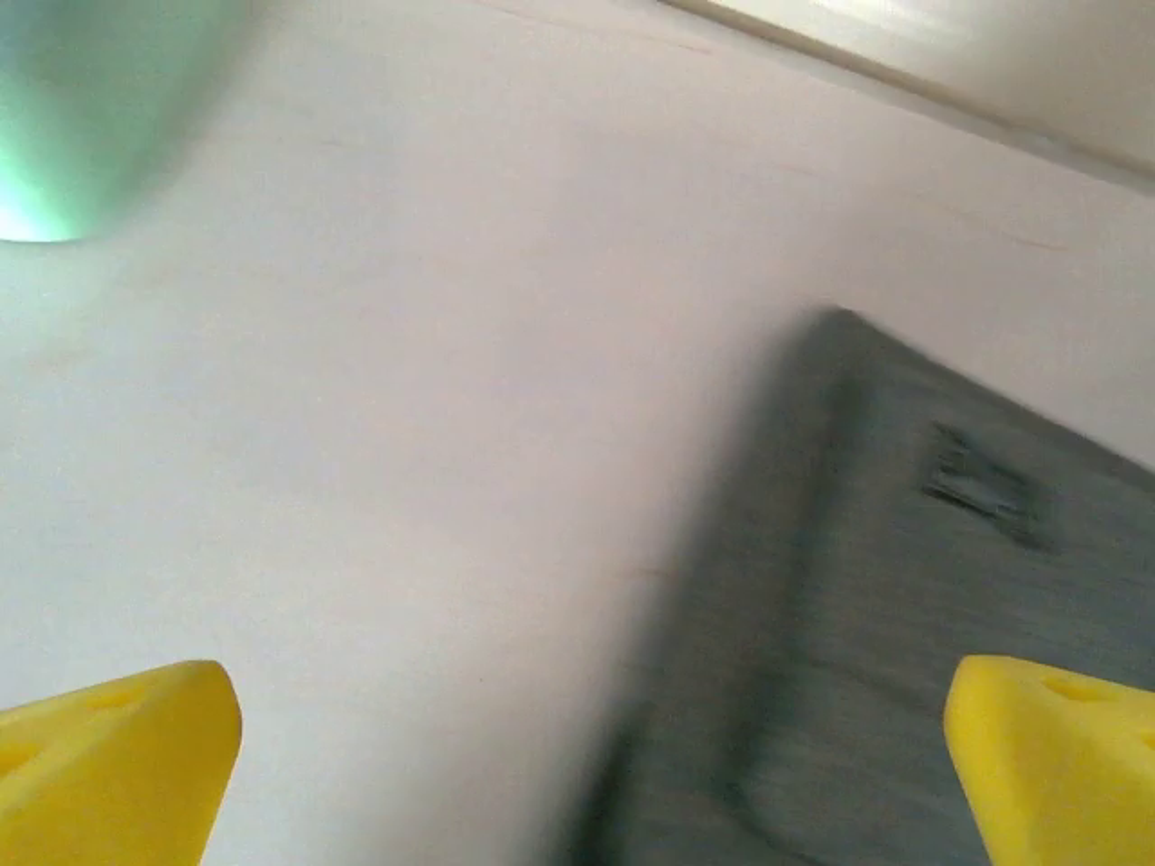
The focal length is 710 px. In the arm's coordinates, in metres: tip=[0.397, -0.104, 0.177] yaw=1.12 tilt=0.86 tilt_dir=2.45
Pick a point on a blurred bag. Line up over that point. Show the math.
Blurred bag: pixel (903, 632)
Where the gripper would land: (460, 708)
Gap right in the image ~ 0.147 m
Gap up in the image ~ 0.023 m
Image right, in the arm's axes = (cos(yaw), sin(yaw)) = (cos(1.12), sin(1.12)) = (0.436, 0.900)
Image up, in the arm's axes = (-sin(yaw), cos(yaw)) = (-0.900, 0.436)
Move = gap right * image right + gap up * image up = 0.147 * (0.436, 0.900) + 0.023 * (-0.900, 0.436) = (0.043, 0.142) m
Target = tip + move = (0.397, -0.104) + (0.043, 0.142) = (0.440, 0.038) m
Length of the move = sqrt(0.043**2 + 0.142**2) = 0.148 m
Lined up before moving (within 0.02 m)? 0.148 >= 0.02, so no
